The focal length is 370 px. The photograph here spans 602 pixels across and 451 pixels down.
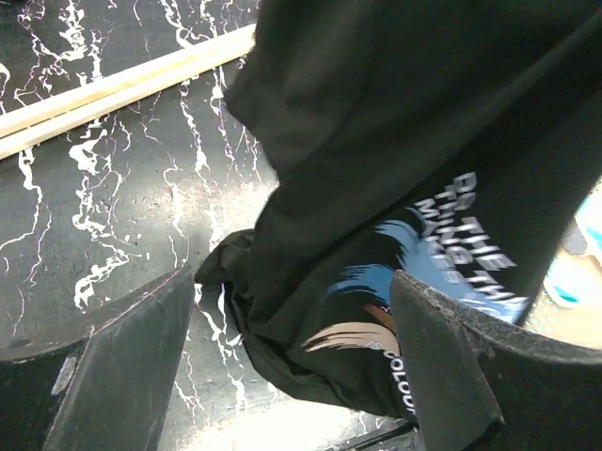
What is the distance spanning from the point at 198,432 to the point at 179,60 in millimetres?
410

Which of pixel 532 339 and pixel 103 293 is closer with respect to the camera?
pixel 532 339

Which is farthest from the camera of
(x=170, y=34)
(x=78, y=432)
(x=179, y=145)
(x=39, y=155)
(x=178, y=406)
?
(x=170, y=34)

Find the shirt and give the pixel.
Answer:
(395,188)

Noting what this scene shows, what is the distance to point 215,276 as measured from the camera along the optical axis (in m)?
0.381

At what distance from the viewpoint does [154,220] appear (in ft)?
1.310

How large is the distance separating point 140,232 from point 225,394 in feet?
0.615

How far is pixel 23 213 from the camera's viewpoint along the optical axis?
355 millimetres

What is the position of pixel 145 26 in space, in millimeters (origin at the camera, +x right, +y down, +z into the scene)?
(-199, -269, 488)

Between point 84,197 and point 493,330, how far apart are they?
0.402 m

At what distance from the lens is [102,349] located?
0.079m

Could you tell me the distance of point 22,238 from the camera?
0.347 meters

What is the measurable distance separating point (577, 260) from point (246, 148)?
15.02 inches

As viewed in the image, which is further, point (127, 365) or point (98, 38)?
point (98, 38)

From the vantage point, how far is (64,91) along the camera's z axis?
41.3 cm

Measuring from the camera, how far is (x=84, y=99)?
14.93 inches

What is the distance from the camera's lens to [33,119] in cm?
35.1

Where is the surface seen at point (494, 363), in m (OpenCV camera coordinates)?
(0.038, 0.026, 0.070)
